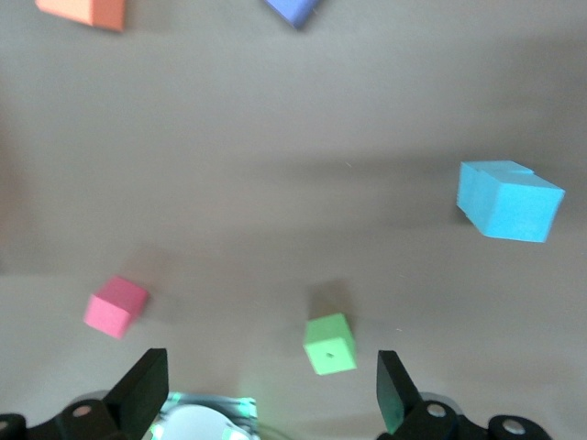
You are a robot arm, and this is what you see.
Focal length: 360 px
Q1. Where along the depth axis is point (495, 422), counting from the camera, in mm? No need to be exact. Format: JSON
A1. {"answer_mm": 99}

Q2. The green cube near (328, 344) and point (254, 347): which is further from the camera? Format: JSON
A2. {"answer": "point (254, 347)"}

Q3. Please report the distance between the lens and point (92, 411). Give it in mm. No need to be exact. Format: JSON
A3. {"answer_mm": 103}

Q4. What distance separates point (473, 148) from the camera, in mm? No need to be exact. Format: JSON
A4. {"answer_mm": 452}

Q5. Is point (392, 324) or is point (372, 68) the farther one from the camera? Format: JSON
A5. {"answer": "point (392, 324)"}

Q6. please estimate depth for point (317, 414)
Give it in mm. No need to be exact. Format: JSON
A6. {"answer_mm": 646}

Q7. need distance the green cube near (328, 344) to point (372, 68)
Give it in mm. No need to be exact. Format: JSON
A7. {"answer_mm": 377}

